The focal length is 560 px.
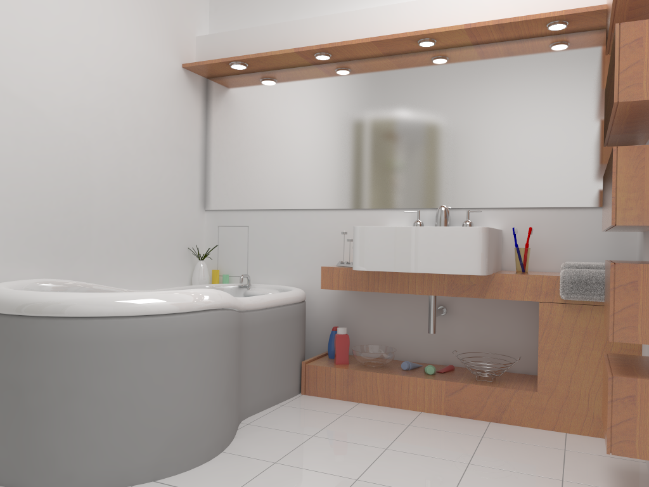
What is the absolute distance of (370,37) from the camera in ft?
10.4

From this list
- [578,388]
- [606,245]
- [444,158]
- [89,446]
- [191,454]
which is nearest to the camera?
[89,446]

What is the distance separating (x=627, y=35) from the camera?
173 centimetres

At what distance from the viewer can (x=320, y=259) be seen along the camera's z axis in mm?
3445

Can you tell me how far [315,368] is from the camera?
10.0 feet

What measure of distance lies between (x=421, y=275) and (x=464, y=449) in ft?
2.80

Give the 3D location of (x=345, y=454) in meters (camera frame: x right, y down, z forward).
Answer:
(0.08, 0.84, 2.24)

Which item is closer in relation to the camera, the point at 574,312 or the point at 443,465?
the point at 443,465

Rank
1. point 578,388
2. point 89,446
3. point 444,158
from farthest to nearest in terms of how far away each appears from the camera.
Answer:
point 444,158, point 578,388, point 89,446

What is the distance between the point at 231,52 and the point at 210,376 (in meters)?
2.23

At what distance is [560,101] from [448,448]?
1.81 metres

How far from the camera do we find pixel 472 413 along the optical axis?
2.71 meters

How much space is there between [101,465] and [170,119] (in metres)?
2.20

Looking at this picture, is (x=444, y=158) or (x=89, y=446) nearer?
(x=89, y=446)

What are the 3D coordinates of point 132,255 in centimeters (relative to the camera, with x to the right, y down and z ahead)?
(-109, 7, 318)

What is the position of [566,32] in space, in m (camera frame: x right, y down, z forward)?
(1.22, -1.07, 2.84)

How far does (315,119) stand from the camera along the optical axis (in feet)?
11.3

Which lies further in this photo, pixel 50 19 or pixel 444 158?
pixel 444 158

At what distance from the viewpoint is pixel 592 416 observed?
2.49 metres

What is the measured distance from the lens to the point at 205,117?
3782mm

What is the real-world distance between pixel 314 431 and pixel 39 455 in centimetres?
111

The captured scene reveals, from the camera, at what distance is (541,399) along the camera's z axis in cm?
258

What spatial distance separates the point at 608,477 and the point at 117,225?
8.49 feet
